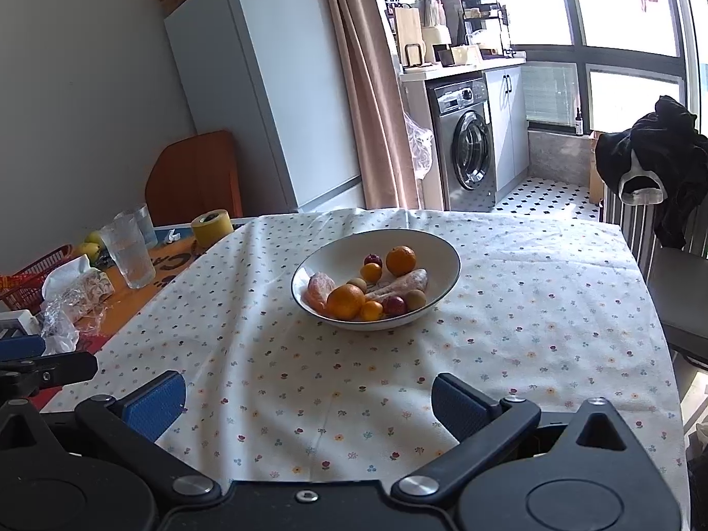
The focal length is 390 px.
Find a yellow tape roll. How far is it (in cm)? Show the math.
Location: (211, 226)
Endpoints: (195, 237), (229, 216)
Size in pixels = √((229 − 195)² + (237 − 216)²) = 40 px
Real size ≈ 8.0 cm
Depth = focal length × real size / size in pixels = 390 × 8.0 / 40 = 78.0 cm
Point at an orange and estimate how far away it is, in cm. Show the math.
Location: (345, 301)
Endpoints: (335, 318), (354, 285)
Size in pixels = √((354 − 335)² + (318 − 285)²) = 38 px
Real size ≈ 4.2 cm
Depth = focal length × real size / size in pixels = 390 × 4.2 / 38 = 43.1 cm
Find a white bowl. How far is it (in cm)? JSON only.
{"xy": [340, 259], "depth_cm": 53.0}
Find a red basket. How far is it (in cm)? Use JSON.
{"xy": [25, 296], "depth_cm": 68.6}
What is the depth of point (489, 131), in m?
1.937
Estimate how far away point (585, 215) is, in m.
1.850
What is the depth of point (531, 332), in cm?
35.1
